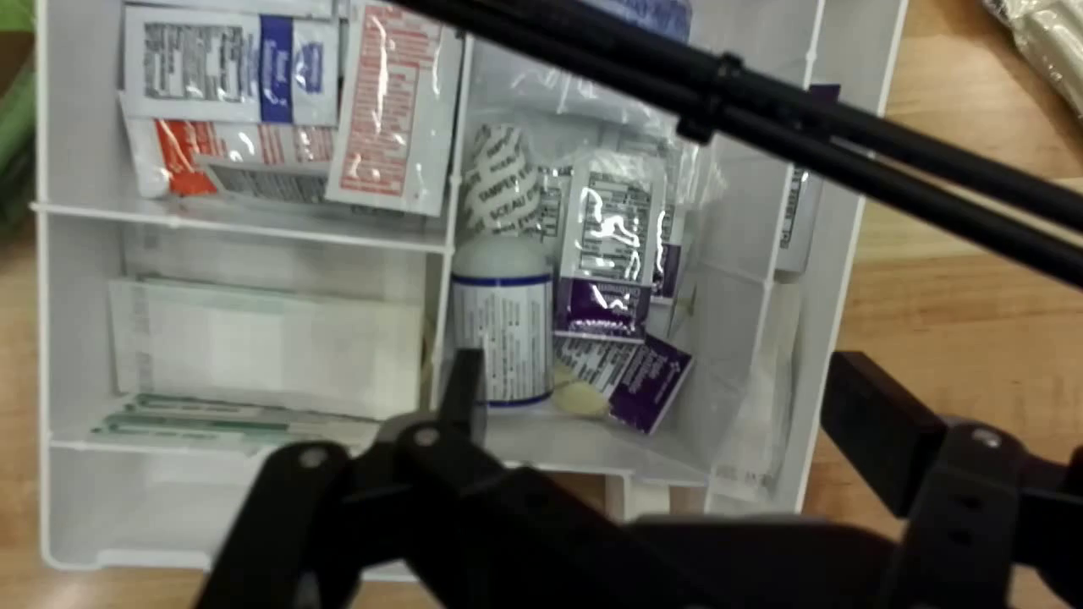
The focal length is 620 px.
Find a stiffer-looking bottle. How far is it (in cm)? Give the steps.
Pixel: (501, 338)
Edge pixels: (500, 408), (503, 124)
Apparent span = sqrt((503 - 500)**2 + (408 - 124)**2) = 284 px
Actual span ~ 9.3 cm
Depth = focal length * actual span / apparent span = 620 * 9.3 / 284 = 20.3 cm
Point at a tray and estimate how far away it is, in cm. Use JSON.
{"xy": [80, 338], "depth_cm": 19.4}
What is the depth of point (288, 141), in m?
0.201
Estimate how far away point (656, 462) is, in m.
0.216
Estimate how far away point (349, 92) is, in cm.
19.1
